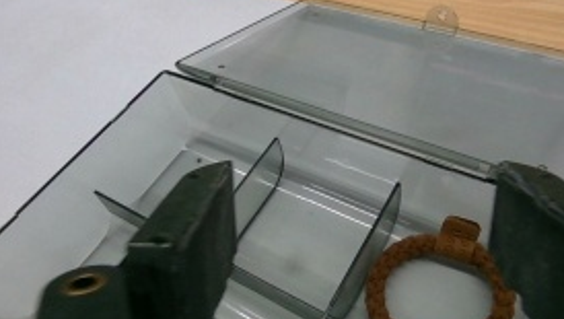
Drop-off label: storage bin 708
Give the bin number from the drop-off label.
The bin number is 708.
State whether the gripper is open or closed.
The gripper is open.
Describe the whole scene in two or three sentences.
A clear, greyish plastic box with internal dividers sits open on a pale surface, with its transparent lid folded back. A brown braided ring is at the lower right, and two dark gripper fingers reach in from the lower part of the view. A strip of light wood-coloured surface shows at the top right.
Any idea how far the point at (48, 128) is from the box seen at (147, 153), in millimetres?
About 95mm, straight-line.
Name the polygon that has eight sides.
An octagon.
